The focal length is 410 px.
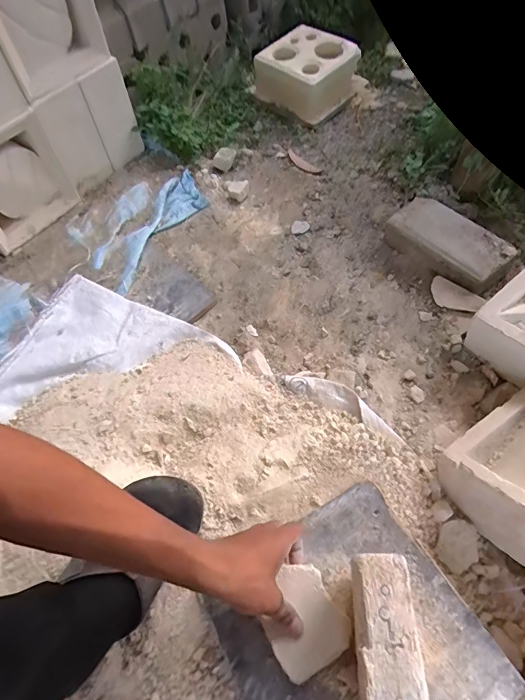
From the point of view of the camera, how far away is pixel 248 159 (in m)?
1.023

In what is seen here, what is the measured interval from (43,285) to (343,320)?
566 mm

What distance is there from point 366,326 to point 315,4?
113.3 centimetres

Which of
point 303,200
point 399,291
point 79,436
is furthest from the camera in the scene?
point 303,200

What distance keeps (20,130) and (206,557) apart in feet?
2.688

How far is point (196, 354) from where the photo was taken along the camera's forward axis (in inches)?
27.68

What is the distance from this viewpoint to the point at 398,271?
2.566ft

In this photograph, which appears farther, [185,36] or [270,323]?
[185,36]

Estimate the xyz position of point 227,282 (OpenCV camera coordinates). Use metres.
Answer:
(-0.067, -0.130, 0.798)

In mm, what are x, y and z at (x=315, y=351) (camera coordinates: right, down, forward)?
(90, 2, 698)

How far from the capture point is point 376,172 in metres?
0.948

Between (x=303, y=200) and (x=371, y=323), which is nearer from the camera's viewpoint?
(x=371, y=323)

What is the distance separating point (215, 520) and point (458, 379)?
1.410 ft

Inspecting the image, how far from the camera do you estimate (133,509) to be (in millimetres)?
325

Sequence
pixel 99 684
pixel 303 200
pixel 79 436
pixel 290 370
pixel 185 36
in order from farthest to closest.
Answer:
pixel 185 36 → pixel 303 200 → pixel 290 370 → pixel 79 436 → pixel 99 684

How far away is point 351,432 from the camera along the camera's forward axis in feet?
1.902

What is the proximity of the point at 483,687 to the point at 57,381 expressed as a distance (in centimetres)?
68.3

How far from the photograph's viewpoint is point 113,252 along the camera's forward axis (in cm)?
82.9

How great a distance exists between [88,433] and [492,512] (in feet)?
1.797

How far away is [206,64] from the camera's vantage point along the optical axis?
1.119 m

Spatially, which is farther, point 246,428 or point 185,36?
point 185,36

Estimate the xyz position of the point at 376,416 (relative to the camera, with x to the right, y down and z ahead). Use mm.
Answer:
(166, 98, 601)

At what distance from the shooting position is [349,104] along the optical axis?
111.8cm
